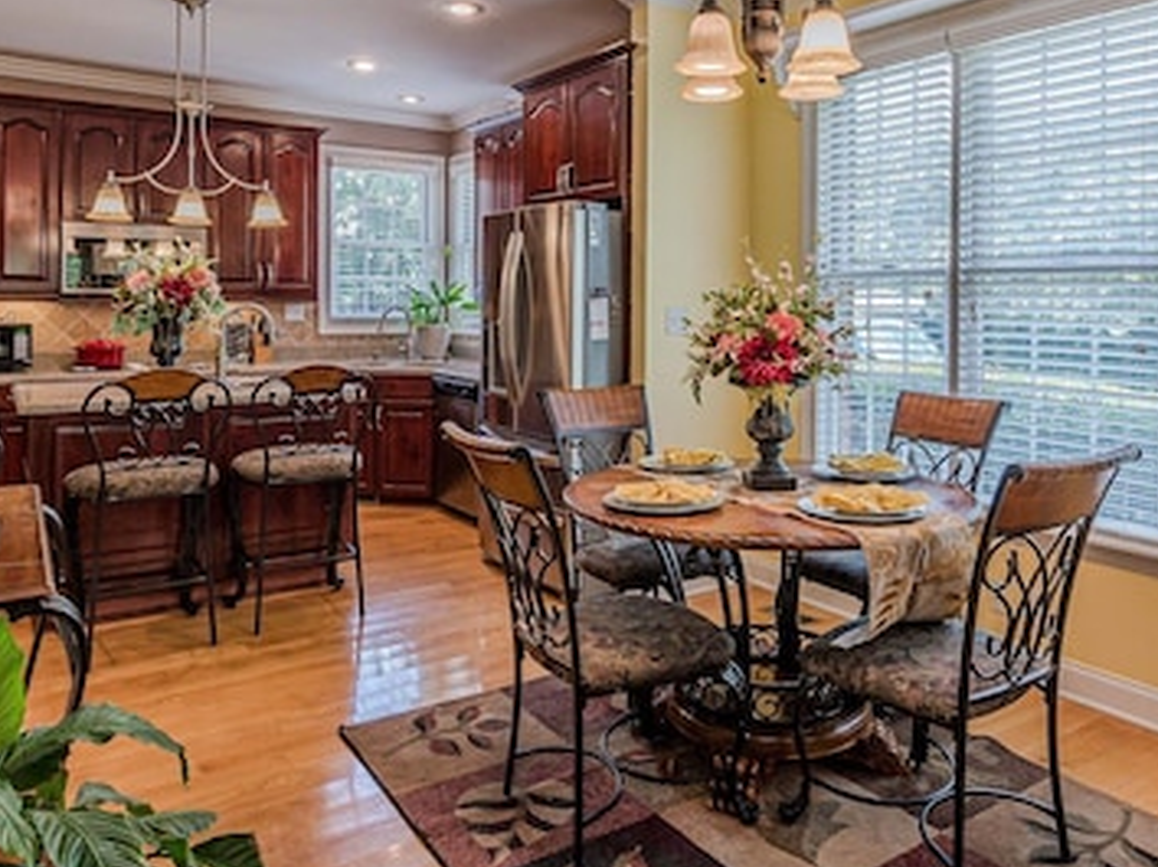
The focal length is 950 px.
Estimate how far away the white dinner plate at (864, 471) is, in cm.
279.8
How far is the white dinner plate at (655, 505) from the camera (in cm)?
236.1
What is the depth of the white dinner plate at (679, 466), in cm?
286.4
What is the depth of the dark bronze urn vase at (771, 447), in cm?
274.2
